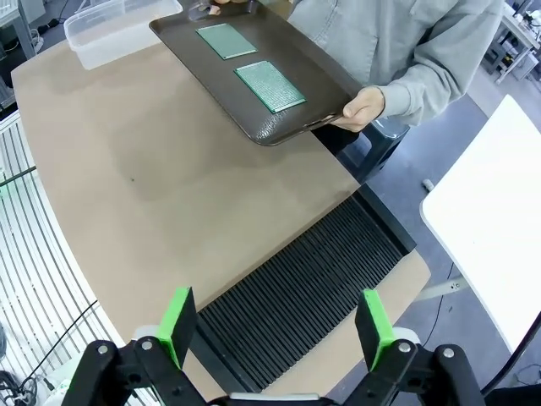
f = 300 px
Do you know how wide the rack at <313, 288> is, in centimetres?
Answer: 17.8
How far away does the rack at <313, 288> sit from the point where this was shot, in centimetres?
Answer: 55.3
